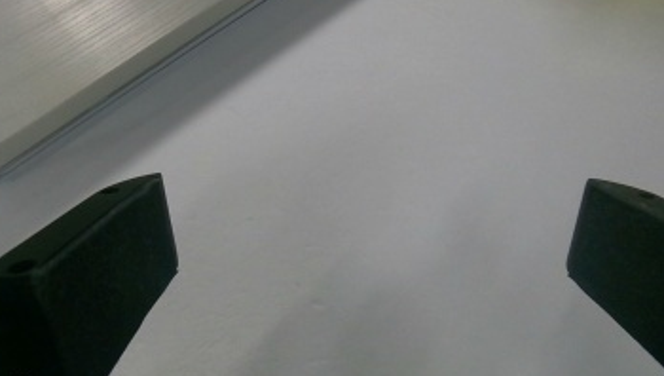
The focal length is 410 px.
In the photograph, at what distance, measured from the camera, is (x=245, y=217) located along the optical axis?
0.531 feet

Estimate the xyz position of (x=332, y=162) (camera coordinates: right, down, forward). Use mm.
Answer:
(1, -11, 172)

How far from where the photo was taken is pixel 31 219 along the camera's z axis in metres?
0.17

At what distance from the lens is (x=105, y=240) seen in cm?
7.2

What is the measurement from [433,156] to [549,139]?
0.159 feet

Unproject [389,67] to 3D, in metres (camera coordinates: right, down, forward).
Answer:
(0.028, -0.058, 0.199)

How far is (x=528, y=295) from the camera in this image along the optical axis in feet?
0.44

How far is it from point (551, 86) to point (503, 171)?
0.05 m

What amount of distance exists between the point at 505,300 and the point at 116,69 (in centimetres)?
19.3

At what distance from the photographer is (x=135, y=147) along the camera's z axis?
0.19 meters

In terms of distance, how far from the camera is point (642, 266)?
0.234 feet

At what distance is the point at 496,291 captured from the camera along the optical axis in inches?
5.34

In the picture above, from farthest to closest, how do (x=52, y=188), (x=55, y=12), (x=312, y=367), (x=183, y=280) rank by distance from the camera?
(x=55, y=12) > (x=52, y=188) > (x=183, y=280) > (x=312, y=367)

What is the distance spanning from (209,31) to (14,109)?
3.78 inches

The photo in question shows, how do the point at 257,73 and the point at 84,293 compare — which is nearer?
the point at 84,293

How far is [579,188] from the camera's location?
0.503ft

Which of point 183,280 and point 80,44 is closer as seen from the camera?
point 183,280

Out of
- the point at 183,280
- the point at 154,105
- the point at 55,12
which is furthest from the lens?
the point at 55,12

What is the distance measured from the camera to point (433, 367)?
125 millimetres

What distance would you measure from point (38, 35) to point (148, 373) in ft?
0.61

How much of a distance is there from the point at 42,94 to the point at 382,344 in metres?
0.18

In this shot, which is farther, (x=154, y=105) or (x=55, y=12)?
(x=55, y=12)

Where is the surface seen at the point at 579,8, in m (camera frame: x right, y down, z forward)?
(0.127, -0.092, 0.208)
